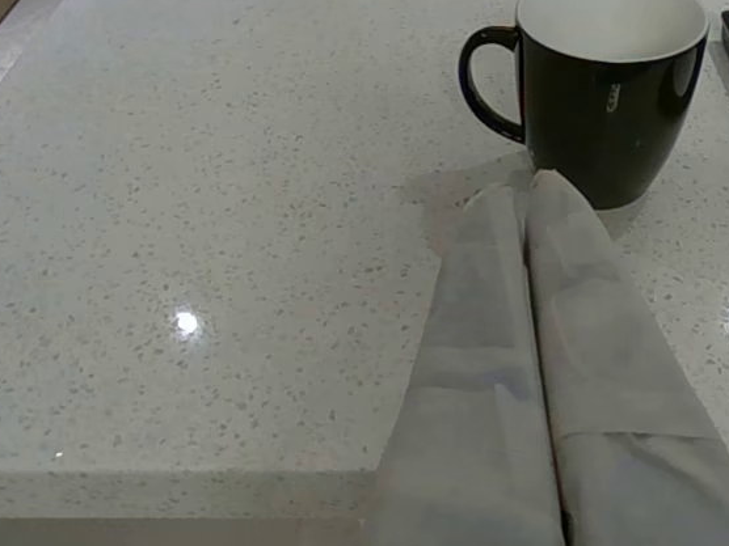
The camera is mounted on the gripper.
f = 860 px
Verify: pixel [79, 43] has smaller depth from the camera than pixel [299, 447]. (yes/no)
No.
Is pixel [164, 191] more than 1200 mm from where the picture was taken? (yes/no)
No.
Give an estimate of the distance between pixel [699, 104] and pixel [654, 53]. Use mm.
100 mm.
From the camera's point of view, is pixel [285, 37] more than 1000 mm away? (yes/no)
No.
Estimate the distance that separates pixel [273, 186] and pixel [299, 447]. Use mm.
177 mm.
the depth at pixel [273, 186] in mm?
488 mm.
